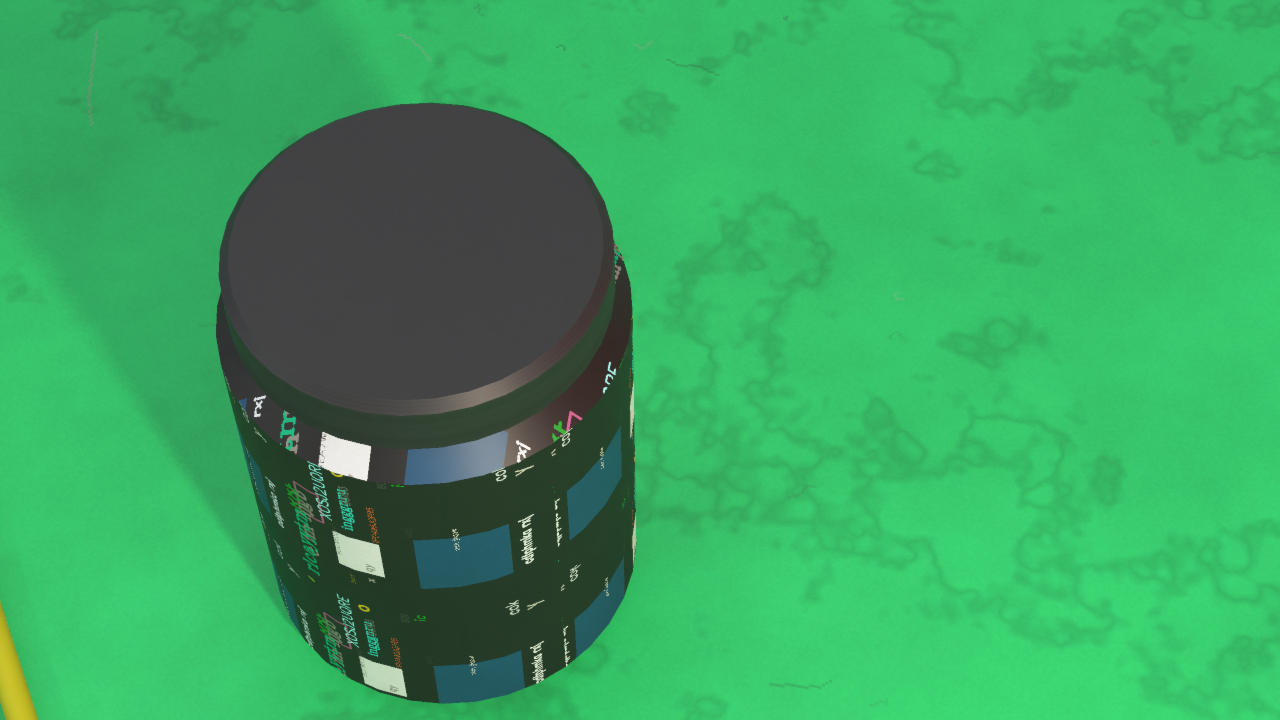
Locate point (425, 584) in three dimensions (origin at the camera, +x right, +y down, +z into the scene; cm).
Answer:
(-4.2, 4.4, 47.4)

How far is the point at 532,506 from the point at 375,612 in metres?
0.05

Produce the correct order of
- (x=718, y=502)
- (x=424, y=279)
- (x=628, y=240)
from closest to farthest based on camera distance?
(x=424, y=279)
(x=718, y=502)
(x=628, y=240)

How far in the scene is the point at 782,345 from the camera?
576 millimetres

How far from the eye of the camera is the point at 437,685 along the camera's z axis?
0.51 m

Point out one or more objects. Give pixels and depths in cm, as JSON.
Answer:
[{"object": "jar", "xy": [434, 397], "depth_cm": 43.1}]

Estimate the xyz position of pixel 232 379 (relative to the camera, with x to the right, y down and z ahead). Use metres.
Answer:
(-0.077, 0.004, 0.457)

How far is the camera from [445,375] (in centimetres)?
43.4

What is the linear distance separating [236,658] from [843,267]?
0.574 feet

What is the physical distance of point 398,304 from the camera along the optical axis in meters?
0.44

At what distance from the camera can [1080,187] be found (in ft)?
1.98

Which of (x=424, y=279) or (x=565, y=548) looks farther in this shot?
(x=565, y=548)

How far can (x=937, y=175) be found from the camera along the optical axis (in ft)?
1.99

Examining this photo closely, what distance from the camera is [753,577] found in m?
0.54

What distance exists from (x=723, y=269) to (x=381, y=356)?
0.554ft

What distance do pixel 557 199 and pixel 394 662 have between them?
0.11m

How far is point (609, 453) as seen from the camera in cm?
47.5
